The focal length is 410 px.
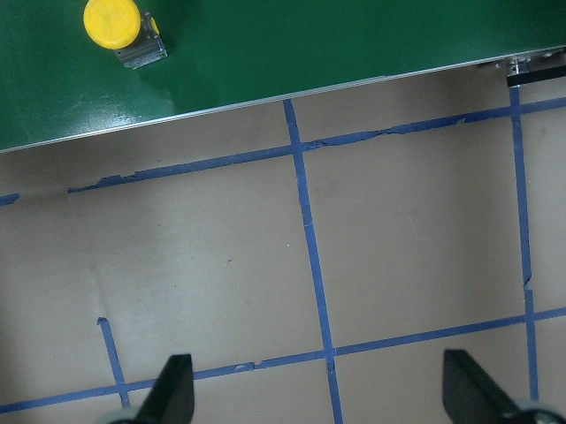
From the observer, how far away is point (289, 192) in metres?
0.447

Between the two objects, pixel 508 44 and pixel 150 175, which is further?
pixel 150 175

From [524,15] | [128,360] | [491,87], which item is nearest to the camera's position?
[524,15]

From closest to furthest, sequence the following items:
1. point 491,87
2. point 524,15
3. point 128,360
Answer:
1. point 524,15
2. point 491,87
3. point 128,360

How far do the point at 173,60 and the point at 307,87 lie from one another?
0.385 feet

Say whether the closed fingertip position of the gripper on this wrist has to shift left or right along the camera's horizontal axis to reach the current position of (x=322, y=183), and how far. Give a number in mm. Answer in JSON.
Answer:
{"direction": "right", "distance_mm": 29}

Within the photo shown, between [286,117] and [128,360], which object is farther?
[128,360]

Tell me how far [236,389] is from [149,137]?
12.04 inches

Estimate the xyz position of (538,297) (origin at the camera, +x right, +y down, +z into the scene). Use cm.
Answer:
(29.4, 9.9, 47.5)

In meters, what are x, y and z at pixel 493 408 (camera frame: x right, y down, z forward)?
(0.056, 0.053, 0.110)

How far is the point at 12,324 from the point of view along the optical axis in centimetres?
46.5

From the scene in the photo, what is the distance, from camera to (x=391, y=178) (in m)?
0.448

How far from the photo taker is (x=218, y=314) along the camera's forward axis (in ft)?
1.538

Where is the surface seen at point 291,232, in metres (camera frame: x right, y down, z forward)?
(0.007, 0.023, 0.455)

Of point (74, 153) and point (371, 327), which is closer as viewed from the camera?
point (74, 153)

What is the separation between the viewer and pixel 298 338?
476 mm

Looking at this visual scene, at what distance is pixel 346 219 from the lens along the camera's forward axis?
1.489 ft

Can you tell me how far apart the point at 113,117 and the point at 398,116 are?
28.2cm

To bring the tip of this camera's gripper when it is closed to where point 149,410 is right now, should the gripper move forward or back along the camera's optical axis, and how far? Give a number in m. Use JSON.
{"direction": "back", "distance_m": 0.050}

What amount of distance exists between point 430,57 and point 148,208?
31.6cm

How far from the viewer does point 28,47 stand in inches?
13.83

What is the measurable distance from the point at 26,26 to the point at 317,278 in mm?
367

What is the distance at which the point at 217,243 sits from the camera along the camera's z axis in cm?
45.5

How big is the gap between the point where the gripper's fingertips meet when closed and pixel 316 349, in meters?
0.336

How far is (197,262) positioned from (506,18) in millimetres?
379

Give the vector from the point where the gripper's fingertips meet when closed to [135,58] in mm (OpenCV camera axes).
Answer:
(-136, -185, 182)

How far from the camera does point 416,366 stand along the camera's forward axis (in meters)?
0.485
